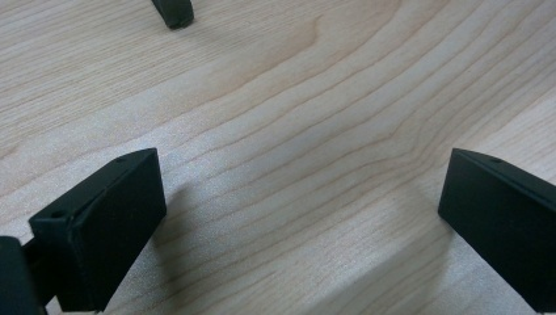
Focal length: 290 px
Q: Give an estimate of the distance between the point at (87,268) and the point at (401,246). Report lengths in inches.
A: 4.6 in
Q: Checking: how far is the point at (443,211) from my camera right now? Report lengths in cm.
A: 11.9 cm
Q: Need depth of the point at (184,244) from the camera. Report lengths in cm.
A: 12.5 cm
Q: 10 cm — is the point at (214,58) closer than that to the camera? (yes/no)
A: No
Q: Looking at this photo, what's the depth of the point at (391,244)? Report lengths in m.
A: 0.127 m
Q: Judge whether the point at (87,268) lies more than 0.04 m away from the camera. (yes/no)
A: Yes
